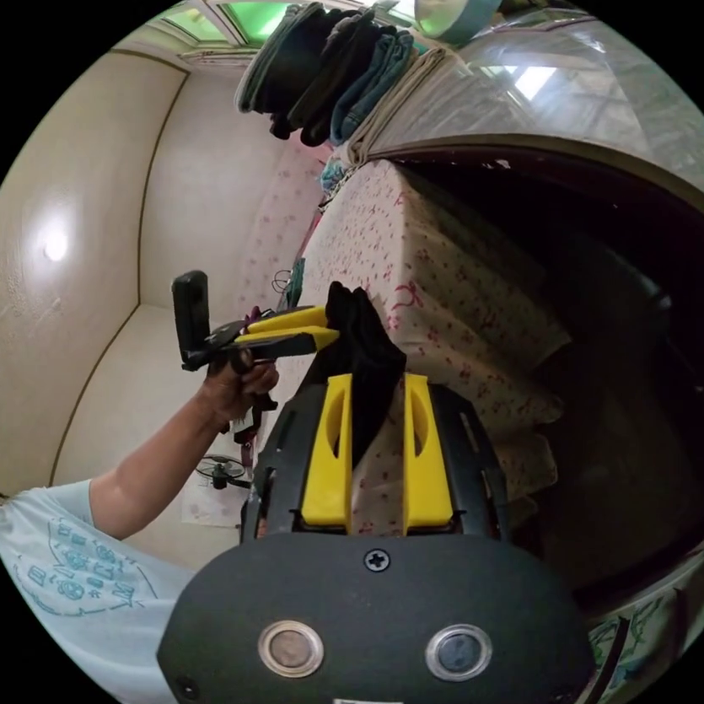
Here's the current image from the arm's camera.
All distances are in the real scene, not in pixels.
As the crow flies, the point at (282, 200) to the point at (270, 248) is 56 centimeters.
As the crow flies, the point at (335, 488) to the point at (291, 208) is 275 centimeters.
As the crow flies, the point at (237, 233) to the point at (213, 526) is 293 centimeters.
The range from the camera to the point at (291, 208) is 223 centimeters.
